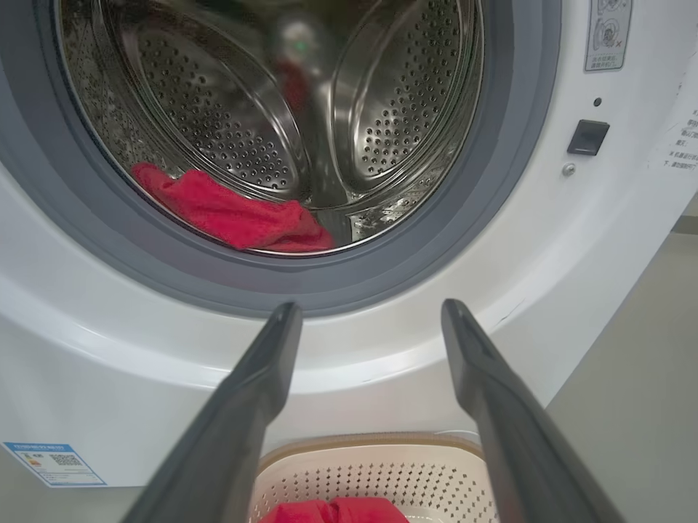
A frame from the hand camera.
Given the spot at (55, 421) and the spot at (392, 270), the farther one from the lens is the spot at (55, 421).
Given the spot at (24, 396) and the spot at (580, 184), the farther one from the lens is the spot at (24, 396).
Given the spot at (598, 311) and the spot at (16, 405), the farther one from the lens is the spot at (16, 405).
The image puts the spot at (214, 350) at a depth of 33.5 centimetres.
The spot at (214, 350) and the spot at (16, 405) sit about 19.2 centimetres from each other.
